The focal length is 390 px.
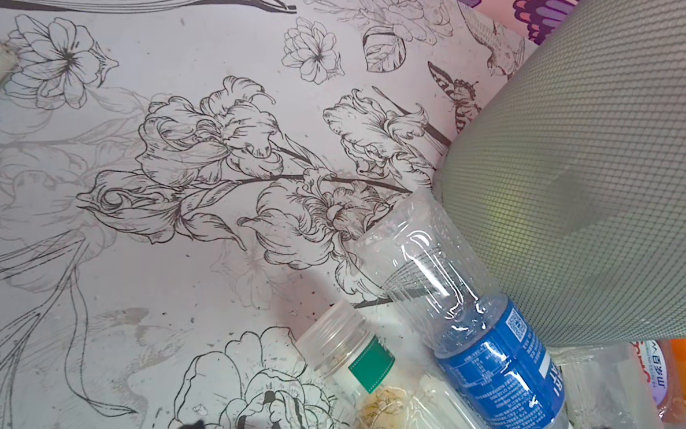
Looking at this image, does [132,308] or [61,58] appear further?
[61,58]

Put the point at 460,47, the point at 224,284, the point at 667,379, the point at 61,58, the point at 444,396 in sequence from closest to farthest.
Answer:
the point at 444,396, the point at 224,284, the point at 61,58, the point at 667,379, the point at 460,47

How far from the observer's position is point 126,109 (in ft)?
0.906

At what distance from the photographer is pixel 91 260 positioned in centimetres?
23.6

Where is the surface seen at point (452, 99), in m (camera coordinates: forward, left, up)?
(0.399, -0.116, 0.113)

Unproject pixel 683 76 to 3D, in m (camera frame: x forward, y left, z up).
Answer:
(0.147, -0.144, 0.055)

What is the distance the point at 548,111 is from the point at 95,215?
26.9 centimetres

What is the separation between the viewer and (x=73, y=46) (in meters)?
0.280

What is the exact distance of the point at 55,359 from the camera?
213 mm

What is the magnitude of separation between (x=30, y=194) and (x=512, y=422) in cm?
31.1

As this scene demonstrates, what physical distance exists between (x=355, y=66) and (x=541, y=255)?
0.230 m

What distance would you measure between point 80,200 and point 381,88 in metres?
0.243

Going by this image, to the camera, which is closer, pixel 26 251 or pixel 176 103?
pixel 26 251

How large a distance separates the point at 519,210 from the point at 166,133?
237mm

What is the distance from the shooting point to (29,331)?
0.706 ft

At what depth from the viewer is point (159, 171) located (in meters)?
0.267

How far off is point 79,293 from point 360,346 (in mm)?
151

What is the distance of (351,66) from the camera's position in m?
0.364

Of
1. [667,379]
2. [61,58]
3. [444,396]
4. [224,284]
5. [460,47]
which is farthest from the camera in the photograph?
[460,47]

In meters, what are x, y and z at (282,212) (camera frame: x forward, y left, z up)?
(0.285, 0.041, 0.001)

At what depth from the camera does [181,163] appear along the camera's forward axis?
0.274m

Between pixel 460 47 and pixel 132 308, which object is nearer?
pixel 132 308

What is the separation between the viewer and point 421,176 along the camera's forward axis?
1.125 ft
